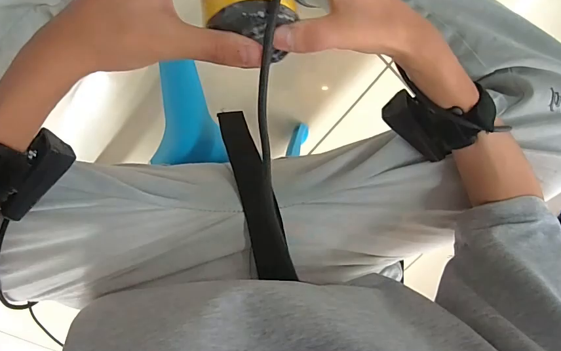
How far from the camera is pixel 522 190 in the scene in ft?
1.049

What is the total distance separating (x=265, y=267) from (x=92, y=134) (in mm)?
494

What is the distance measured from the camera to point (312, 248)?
1.296ft

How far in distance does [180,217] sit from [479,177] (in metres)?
0.268

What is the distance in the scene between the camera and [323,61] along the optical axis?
721 millimetres

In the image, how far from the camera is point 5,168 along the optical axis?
203 millimetres

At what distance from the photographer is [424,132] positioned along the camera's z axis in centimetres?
34.1

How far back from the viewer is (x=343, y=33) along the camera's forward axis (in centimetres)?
23.4

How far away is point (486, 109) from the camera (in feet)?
0.947

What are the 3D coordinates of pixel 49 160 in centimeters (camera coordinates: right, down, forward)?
(-16.0, -1.0, 25.0)

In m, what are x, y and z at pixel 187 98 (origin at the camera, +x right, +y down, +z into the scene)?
(-0.119, -0.101, 0.511)

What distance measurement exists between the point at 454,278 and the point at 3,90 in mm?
374

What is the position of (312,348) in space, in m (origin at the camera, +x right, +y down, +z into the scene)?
(0.023, 0.106, 0.235)

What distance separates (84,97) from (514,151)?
0.678 meters

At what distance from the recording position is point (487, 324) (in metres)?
0.260

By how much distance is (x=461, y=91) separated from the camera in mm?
282
